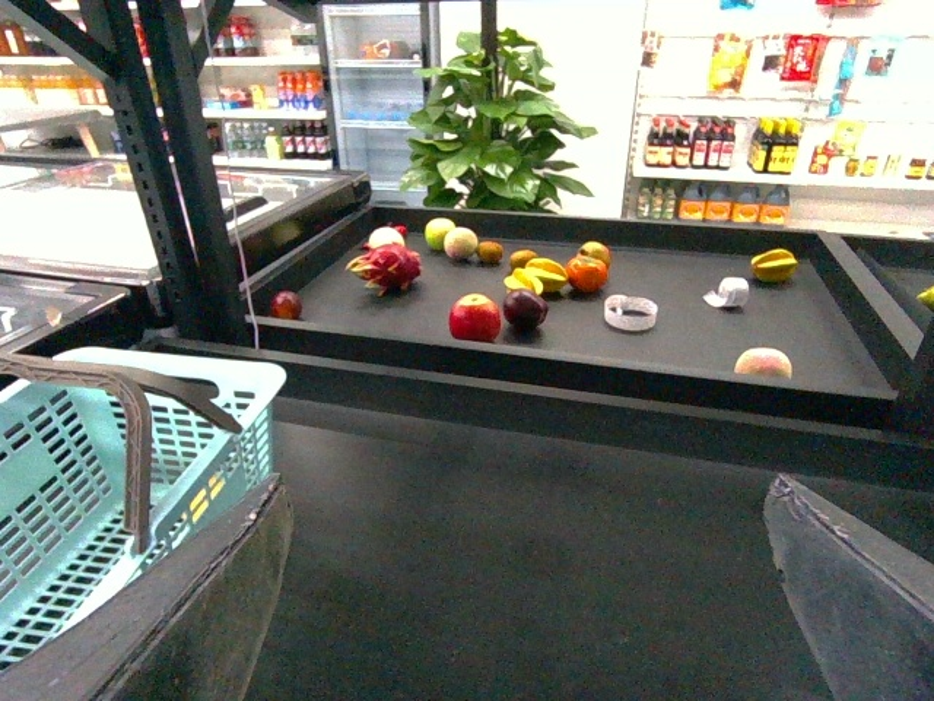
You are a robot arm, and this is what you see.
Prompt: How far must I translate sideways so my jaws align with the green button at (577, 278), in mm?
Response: Not found.

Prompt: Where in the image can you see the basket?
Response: (59, 497)

